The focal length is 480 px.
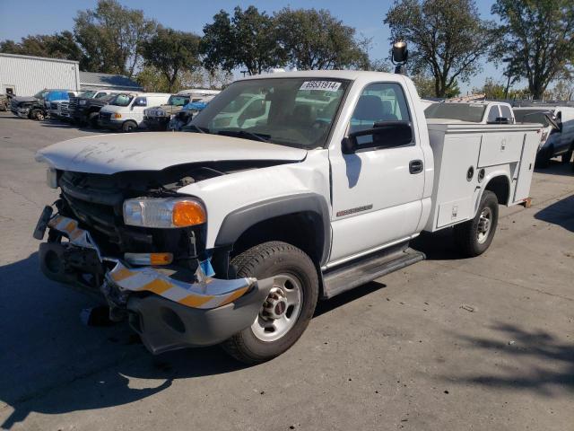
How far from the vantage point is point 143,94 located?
22.4m

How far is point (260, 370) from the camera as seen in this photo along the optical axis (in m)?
3.36

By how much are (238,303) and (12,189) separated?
25.2ft

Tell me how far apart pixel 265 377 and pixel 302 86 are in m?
2.34

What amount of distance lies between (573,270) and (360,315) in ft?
10.1

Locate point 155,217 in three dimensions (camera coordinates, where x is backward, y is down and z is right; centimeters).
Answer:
(-276, 1, -75)

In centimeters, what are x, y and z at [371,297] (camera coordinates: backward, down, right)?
(-465, 79, 81)

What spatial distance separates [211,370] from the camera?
11.0 ft

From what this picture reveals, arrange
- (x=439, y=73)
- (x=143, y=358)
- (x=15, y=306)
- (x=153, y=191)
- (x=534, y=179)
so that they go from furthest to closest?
(x=439, y=73), (x=534, y=179), (x=15, y=306), (x=143, y=358), (x=153, y=191)

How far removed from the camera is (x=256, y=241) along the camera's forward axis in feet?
11.3

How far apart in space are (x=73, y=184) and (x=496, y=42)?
117 feet

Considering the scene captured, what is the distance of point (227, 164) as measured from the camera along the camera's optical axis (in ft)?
10.4

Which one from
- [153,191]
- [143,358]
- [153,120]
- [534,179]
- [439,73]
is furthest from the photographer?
[439,73]

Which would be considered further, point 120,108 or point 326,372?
point 120,108

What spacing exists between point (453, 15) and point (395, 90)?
97.0ft

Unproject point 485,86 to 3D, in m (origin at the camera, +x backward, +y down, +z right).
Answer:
(-49.00, -13.00, 20.07)

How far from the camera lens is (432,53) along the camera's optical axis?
32.3 m

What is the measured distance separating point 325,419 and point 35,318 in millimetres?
2580

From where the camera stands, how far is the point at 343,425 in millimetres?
2812

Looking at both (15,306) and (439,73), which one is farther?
(439,73)

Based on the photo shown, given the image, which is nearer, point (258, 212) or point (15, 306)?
point (258, 212)

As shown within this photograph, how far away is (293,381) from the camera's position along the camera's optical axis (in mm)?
3238

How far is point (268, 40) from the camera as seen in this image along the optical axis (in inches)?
1565
